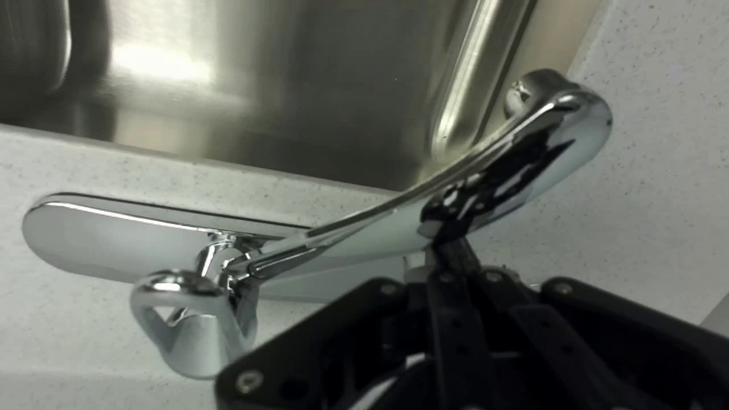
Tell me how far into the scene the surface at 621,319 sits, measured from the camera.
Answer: around 0.105 m
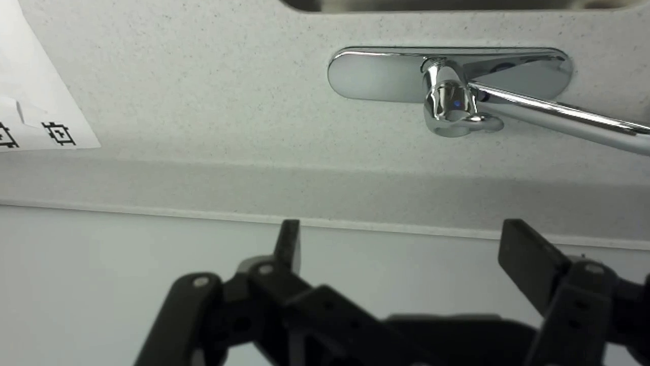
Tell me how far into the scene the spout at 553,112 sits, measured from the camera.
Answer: around 0.348 m
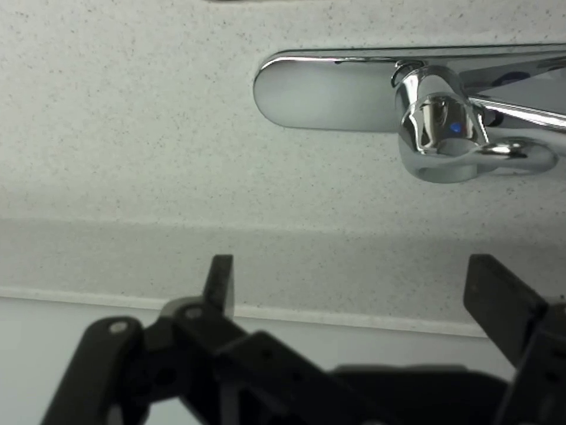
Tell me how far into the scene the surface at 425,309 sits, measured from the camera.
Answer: around 0.331 m
